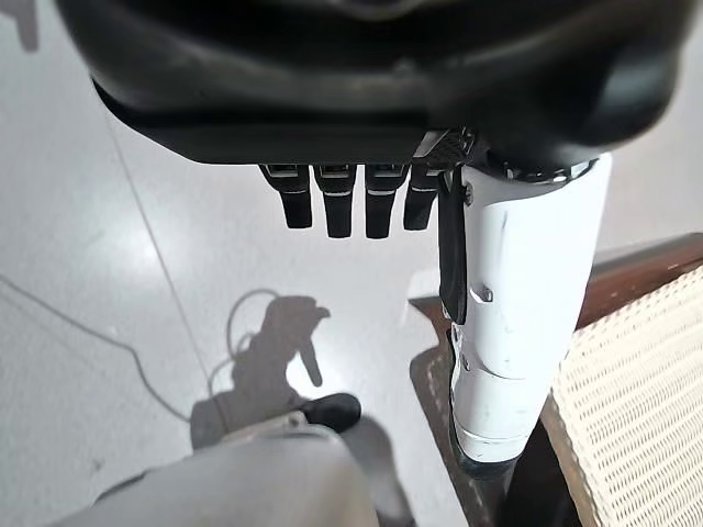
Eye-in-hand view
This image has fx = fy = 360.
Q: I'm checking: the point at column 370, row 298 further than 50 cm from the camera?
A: yes
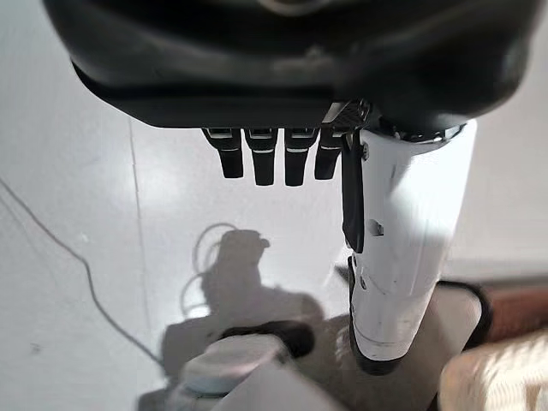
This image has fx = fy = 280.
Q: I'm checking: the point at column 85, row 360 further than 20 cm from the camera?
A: yes
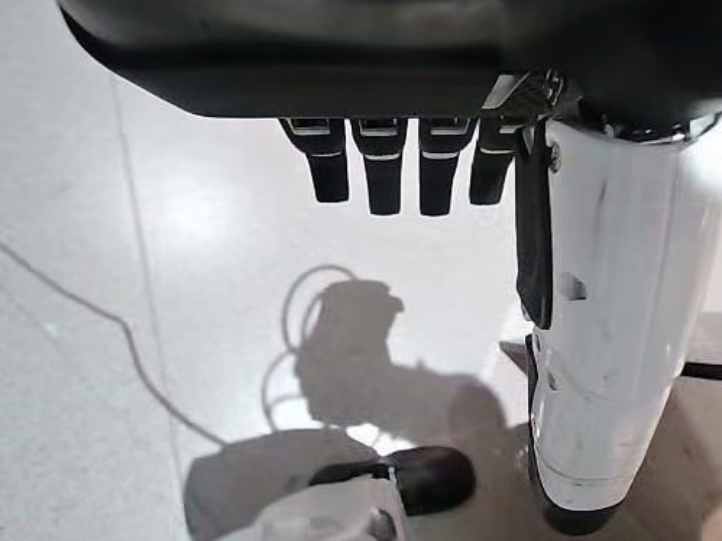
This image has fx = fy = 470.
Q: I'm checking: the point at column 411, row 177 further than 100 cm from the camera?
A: no
